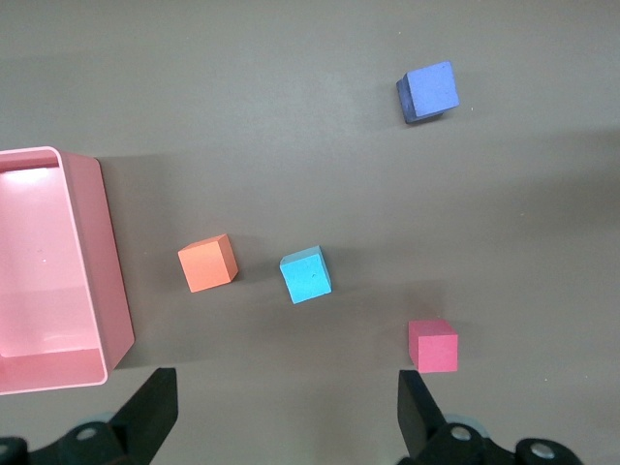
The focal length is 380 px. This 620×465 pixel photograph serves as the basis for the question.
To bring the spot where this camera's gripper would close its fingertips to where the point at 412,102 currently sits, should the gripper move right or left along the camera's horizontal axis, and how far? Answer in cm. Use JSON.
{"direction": "right", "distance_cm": 14.1}

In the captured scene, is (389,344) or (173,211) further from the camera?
(389,344)

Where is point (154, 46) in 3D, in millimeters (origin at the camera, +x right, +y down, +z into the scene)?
(-225, -271, 529)

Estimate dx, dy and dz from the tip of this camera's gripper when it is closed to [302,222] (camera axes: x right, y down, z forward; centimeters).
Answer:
(-0.5, -8.4, 40.9)

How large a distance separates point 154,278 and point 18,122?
29.9cm

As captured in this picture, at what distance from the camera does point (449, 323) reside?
602 millimetres

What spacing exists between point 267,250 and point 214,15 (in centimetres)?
34.3

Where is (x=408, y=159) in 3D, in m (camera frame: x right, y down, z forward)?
(0.142, -0.115, 0.557)

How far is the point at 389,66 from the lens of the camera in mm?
534

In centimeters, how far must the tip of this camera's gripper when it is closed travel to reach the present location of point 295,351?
46.3

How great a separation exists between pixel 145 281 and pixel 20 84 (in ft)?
1.096

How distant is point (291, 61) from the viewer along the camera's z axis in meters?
0.533

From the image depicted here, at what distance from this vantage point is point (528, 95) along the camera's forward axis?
54.2 cm

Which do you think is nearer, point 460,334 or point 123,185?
point 123,185

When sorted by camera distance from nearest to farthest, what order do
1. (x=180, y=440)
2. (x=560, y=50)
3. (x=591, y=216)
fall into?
(x=560, y=50), (x=591, y=216), (x=180, y=440)

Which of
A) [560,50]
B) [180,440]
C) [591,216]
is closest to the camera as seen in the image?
[560,50]

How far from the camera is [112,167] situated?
1.832ft

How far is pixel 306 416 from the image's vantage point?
0.631 m

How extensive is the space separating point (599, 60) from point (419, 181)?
0.993ft

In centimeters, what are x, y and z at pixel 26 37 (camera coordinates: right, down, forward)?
(-40.4, -28.1, 52.7)

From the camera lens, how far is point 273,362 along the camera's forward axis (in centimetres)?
61.4

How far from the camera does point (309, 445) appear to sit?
640 millimetres

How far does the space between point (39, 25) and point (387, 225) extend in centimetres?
57.4

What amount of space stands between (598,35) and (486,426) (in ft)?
2.059

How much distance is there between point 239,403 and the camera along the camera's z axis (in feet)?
2.055

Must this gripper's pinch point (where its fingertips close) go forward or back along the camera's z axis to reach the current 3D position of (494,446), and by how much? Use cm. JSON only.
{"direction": "back", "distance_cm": 6.0}

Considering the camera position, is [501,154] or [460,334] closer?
[501,154]
